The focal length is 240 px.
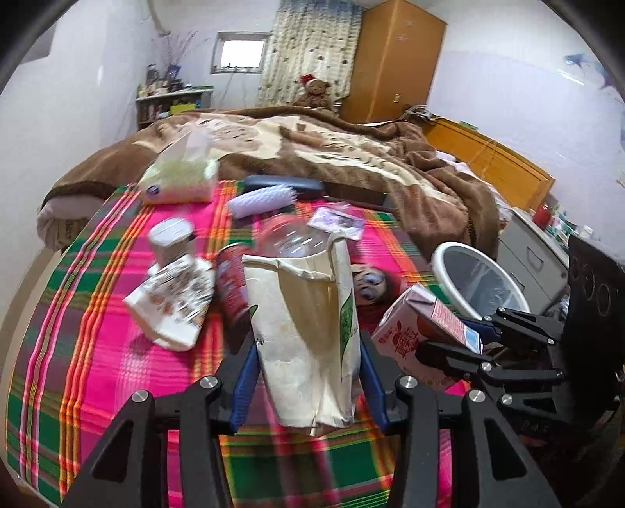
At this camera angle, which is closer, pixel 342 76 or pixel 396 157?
pixel 396 157

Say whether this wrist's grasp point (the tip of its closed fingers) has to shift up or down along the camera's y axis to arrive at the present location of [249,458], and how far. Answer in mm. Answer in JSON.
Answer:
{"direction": "down", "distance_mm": 100}

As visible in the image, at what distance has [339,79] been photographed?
1.918 meters

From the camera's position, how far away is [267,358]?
0.101 metres

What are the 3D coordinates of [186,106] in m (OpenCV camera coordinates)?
(-1.143, -1.543, 1.596)

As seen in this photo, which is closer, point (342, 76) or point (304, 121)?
point (304, 121)

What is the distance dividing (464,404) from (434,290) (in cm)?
28.2

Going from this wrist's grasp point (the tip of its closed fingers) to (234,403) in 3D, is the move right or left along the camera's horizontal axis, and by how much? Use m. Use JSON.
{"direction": "left", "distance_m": 0.025}

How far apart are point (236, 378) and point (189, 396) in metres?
0.019

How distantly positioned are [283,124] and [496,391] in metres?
1.500

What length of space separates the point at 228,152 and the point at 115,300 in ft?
2.179

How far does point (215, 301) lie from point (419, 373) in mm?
199

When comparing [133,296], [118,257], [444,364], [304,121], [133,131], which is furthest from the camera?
[133,131]

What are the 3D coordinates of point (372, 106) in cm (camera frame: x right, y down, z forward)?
(52.1, -140.7, 161.7)

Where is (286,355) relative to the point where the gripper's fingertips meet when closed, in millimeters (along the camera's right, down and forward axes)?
(-10, 1, -29)

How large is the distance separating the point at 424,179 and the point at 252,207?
863mm

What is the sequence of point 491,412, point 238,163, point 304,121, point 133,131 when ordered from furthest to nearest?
1. point 133,131
2. point 304,121
3. point 238,163
4. point 491,412

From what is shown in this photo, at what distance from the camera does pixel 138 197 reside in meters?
0.359

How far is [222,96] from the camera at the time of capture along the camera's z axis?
1.896 metres

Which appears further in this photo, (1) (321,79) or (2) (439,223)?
(1) (321,79)

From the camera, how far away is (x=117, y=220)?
0.984 ft

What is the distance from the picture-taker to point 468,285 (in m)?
0.454

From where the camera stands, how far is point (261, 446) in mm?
144

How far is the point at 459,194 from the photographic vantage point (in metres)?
0.822

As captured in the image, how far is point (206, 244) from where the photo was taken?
0.296 meters

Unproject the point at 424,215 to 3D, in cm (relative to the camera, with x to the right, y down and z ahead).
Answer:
(38.5, -19.9, 73.0)

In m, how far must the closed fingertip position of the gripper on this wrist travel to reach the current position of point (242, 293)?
0.078
